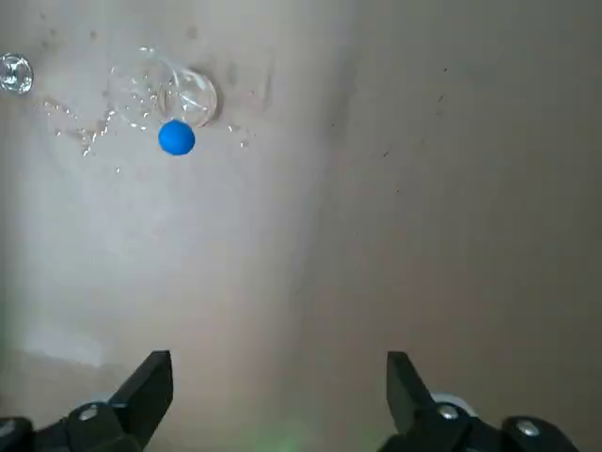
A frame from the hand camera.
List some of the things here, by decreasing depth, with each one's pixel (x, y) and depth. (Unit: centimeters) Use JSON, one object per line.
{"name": "clear glass object", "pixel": [150, 90], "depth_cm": 55.2}
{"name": "blue ball", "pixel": [176, 137], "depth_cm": 34.6}

